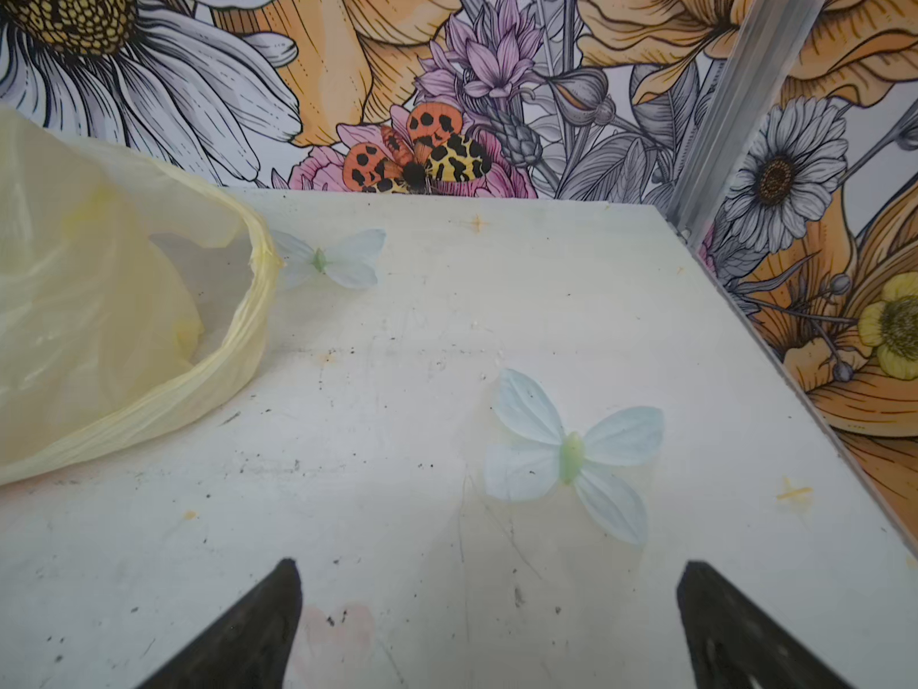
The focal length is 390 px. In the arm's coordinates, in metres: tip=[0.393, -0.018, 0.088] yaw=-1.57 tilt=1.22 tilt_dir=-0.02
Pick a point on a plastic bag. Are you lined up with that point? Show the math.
Plastic bag: at (70, 298)
Going straight down, the gripper lands at: (472, 652)
Offset right in the picture: about -0.171 m
Offset up in the picture: about 0.102 m
Picture right, in the arm's axes = (cos(yaw), sin(yaw)) = (cos(-1.57), sin(-1.57)) = (0.001, -1.000)
Picture up, in the arm's axes = (-sin(yaw), cos(yaw)) = (1.000, 0.001)
Move = offset right * picture right + offset up * picture up = -0.171 * (0.001, -1.000) + 0.102 * (1.000, 0.001) = (0.102, 0.171) m
Goal = tip + move = (0.393, -0.018) + (0.102, 0.171) = (0.495, 0.153) m
Length of the move = sqrt(0.102^2 + 0.171^2) = 0.199 m
Lined up (within 0.02 m)? 0.199 >= 0.02, so no
